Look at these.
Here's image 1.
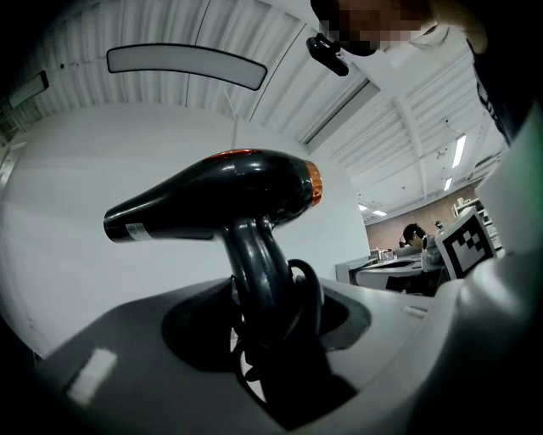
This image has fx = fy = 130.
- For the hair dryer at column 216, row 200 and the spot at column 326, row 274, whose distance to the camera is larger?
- The spot at column 326, row 274, by depth.
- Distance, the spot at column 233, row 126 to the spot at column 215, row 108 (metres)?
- Around 0.309 m.
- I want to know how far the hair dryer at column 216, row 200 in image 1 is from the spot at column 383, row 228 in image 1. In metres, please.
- 8.012 m
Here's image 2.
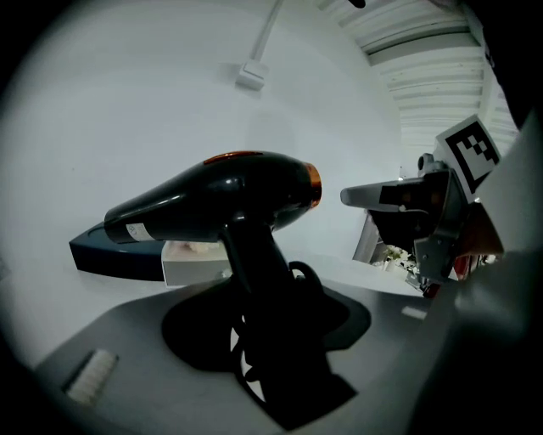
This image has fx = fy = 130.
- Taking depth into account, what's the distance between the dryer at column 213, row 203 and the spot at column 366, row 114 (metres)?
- Straight line: 1.114 m.
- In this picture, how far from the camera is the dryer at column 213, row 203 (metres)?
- Around 0.101 m.
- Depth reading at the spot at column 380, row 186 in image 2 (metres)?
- It's 0.108 m away.
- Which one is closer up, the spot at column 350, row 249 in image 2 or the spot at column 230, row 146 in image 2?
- The spot at column 230, row 146 in image 2, by the look of it.
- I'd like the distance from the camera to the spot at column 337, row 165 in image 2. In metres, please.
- Approximately 0.569 m.
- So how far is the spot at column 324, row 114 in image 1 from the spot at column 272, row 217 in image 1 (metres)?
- Just about 1.761 m.
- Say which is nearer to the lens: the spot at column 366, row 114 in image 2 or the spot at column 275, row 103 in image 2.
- Looks like the spot at column 275, row 103 in image 2.
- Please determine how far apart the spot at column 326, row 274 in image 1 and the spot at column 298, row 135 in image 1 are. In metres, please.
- My estimate is 1.679 m.
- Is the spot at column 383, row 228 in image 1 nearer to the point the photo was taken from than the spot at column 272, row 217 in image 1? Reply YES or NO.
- NO.
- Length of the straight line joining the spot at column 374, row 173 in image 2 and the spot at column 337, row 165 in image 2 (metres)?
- Best guess: 0.540 m.
